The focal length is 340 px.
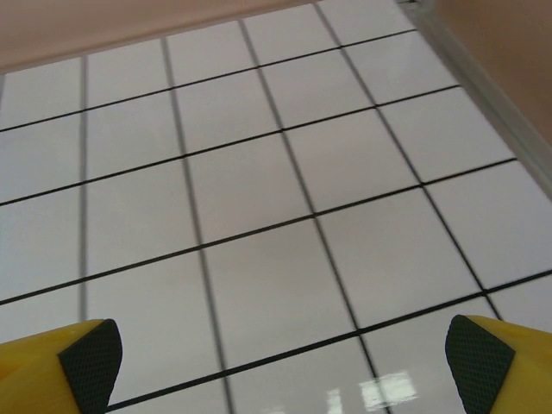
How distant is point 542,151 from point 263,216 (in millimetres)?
261

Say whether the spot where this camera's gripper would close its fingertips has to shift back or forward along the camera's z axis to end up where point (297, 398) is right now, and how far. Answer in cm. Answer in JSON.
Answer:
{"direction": "forward", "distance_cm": 13.5}

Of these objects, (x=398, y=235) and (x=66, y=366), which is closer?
(x=66, y=366)

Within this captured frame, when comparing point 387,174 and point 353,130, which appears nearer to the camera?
point 387,174

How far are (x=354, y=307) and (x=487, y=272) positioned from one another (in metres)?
0.107

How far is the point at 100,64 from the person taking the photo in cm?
41.0

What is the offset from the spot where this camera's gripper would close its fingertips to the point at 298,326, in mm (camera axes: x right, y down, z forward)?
(15, 51, 157)

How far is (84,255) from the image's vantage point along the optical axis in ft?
0.949

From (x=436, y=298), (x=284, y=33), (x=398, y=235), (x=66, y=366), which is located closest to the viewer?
(x=66, y=366)

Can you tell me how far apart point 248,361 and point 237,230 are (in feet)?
0.341

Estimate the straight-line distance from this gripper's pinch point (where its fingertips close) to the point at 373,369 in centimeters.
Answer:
17.2

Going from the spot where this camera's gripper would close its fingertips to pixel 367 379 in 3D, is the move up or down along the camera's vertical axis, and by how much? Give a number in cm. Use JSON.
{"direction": "down", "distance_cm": 8.0}

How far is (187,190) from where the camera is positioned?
314 millimetres

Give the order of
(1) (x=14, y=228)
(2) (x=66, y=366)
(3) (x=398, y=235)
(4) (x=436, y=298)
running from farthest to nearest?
(1) (x=14, y=228) → (3) (x=398, y=235) → (4) (x=436, y=298) → (2) (x=66, y=366)

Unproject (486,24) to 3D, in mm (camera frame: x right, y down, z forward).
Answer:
(244, -216, 392)

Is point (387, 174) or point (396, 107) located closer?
point (387, 174)

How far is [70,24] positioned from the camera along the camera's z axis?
0.419 meters

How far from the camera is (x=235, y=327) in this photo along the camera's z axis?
0.253m

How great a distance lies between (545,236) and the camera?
271 mm

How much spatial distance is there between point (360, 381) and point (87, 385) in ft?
0.645

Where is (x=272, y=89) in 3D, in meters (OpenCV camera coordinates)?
(-0.003, -0.132, 0.370)

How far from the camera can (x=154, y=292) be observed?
27.0cm

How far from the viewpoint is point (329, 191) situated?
30.4 cm

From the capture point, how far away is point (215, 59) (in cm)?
40.0

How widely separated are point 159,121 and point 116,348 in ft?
1.008

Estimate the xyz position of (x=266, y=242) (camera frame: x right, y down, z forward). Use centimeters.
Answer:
(-0.8, 2.7, 28.4)

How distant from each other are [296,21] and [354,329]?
37.1cm
